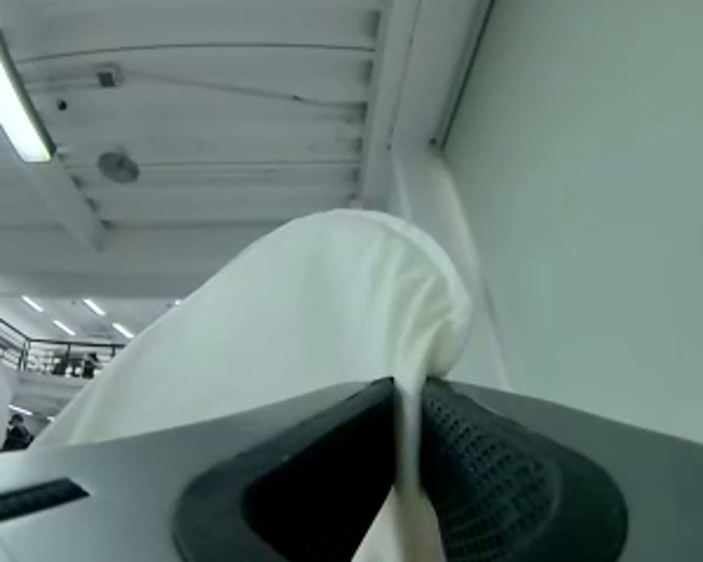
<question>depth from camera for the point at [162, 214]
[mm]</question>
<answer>2231 millimeters</answer>
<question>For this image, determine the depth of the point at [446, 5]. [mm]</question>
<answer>920 millimeters</answer>
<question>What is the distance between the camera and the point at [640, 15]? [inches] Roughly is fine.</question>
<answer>14 inches</answer>
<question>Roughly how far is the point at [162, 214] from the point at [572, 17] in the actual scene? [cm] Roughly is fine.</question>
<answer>241 centimeters</answer>
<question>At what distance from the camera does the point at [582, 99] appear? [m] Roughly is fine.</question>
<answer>0.56 meters</answer>
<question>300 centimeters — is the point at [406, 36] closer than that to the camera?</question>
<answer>Yes</answer>
